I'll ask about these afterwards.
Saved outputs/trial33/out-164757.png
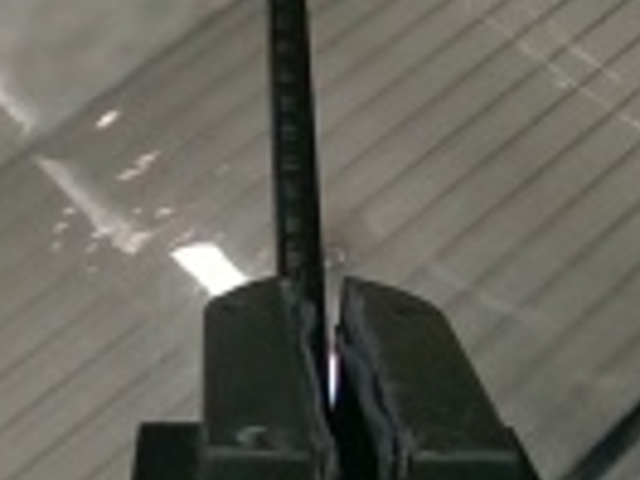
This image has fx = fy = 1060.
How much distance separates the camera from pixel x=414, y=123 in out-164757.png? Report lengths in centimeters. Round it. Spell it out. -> twenty-five centimetres
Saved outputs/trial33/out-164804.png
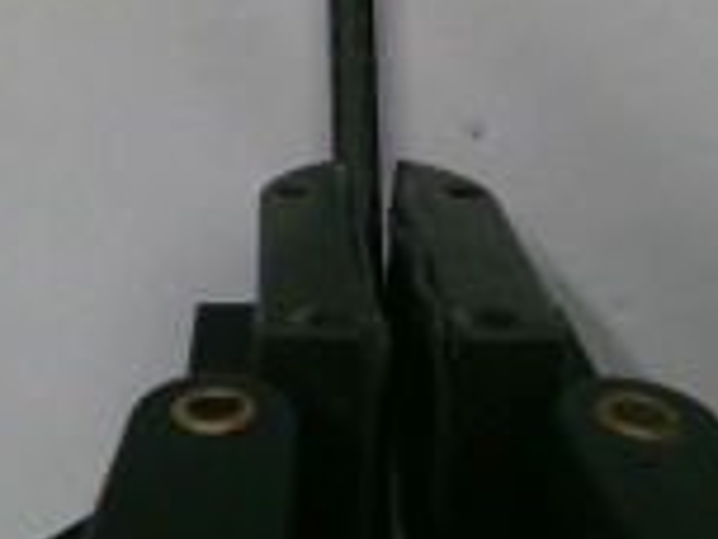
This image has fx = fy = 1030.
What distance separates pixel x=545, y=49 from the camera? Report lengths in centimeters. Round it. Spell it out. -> twelve centimetres
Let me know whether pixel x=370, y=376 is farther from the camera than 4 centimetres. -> yes
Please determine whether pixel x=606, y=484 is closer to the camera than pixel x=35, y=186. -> yes
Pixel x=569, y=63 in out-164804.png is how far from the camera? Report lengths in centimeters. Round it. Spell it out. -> twelve centimetres
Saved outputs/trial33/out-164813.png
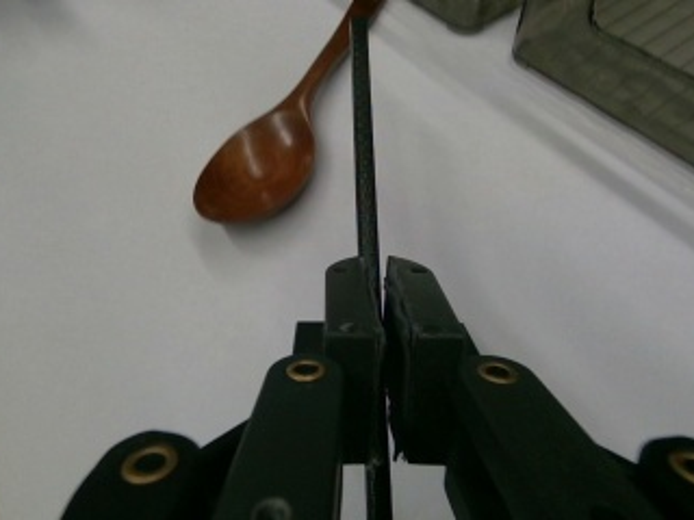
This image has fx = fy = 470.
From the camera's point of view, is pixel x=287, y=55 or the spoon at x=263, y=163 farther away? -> pixel x=287, y=55
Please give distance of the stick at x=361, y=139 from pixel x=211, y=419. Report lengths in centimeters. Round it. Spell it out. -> ten centimetres
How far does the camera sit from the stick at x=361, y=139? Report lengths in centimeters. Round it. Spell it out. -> thirteen centimetres
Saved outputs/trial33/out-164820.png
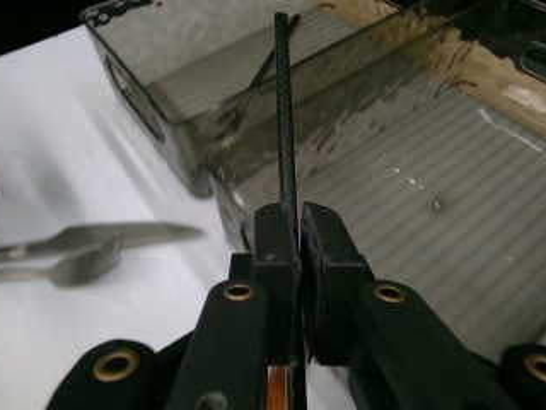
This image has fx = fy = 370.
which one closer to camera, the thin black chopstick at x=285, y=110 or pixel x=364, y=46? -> the thin black chopstick at x=285, y=110
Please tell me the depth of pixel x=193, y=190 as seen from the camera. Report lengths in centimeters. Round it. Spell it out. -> twenty-six centimetres
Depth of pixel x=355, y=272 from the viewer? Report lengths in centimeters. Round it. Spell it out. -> seven centimetres
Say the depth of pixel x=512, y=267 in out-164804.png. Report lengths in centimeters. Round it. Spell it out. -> eight centimetres
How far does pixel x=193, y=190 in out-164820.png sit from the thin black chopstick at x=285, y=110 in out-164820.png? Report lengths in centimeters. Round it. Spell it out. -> fifteen centimetres
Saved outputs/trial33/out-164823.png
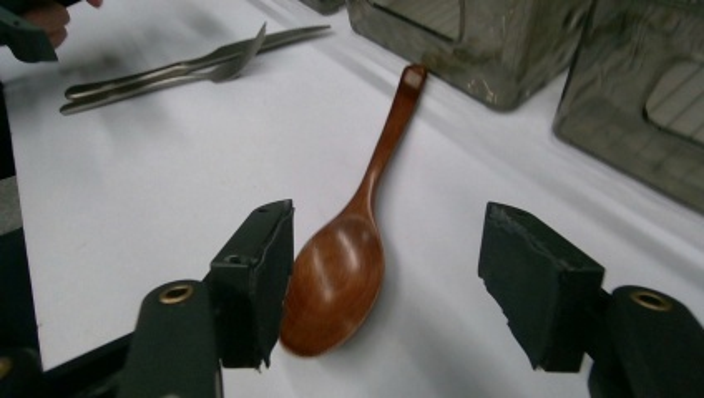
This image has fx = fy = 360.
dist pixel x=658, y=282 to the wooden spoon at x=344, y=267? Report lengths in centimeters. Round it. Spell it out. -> twelve centimetres
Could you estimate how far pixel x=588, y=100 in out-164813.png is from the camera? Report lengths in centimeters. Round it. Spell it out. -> twenty-one centimetres
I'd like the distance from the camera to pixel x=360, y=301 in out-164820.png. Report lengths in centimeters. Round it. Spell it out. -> seven centimetres
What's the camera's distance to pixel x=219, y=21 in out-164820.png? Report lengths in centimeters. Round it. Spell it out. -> thirty-five centimetres
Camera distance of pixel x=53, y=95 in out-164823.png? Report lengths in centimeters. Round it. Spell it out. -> thirty-two centimetres
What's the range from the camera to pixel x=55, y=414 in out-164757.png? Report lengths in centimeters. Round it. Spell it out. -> twenty-two centimetres
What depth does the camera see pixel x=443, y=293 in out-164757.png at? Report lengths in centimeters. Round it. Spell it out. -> twenty-three centimetres
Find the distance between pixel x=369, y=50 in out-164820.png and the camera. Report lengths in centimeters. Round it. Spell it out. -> twenty-six centimetres
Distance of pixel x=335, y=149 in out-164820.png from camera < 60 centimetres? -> yes
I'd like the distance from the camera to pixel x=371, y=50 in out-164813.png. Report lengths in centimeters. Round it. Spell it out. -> twenty-four centimetres
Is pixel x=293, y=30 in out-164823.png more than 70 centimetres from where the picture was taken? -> no
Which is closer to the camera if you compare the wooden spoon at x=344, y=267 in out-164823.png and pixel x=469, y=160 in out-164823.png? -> the wooden spoon at x=344, y=267 in out-164823.png
